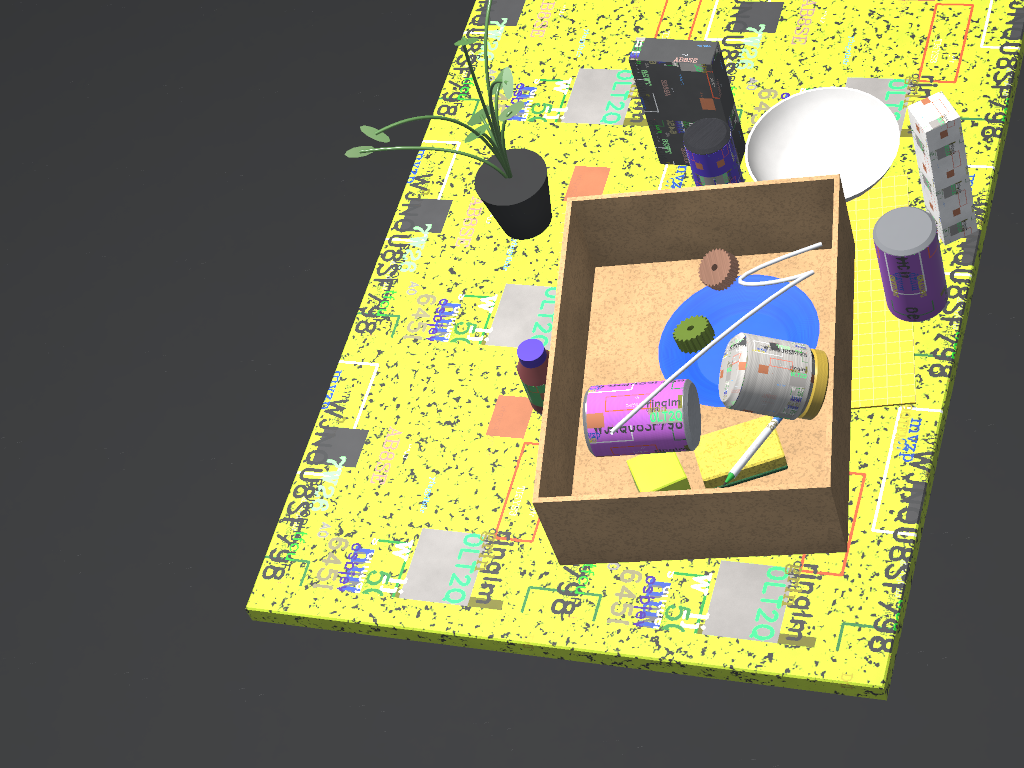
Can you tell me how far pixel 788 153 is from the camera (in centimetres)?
275.5

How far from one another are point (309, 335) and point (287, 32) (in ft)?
2.390

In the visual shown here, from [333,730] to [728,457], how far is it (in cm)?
120.2

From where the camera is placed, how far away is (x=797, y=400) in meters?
2.403

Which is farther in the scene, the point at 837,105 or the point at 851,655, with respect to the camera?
the point at 837,105

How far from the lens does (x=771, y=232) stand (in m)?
2.650

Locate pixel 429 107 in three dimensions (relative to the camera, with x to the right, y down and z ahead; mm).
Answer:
(-145, -485, 4220)

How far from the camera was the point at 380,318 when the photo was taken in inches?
109.25

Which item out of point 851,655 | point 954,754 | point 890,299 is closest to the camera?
point 851,655

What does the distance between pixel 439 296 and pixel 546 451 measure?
0.374 metres

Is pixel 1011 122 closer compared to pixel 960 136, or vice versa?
pixel 960 136

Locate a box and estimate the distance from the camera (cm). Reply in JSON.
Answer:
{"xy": [682, 92], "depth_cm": 268.8}

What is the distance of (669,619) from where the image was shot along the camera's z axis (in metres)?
2.439

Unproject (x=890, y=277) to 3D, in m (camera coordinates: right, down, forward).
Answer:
(0.397, -0.112, 2.526)

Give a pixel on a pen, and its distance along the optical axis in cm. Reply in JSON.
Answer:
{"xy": [752, 449], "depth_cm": 247.6}

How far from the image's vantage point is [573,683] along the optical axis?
345.8cm

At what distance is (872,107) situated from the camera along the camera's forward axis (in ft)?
8.950

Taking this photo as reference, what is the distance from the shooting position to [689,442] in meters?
2.446

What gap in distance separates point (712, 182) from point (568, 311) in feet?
0.738
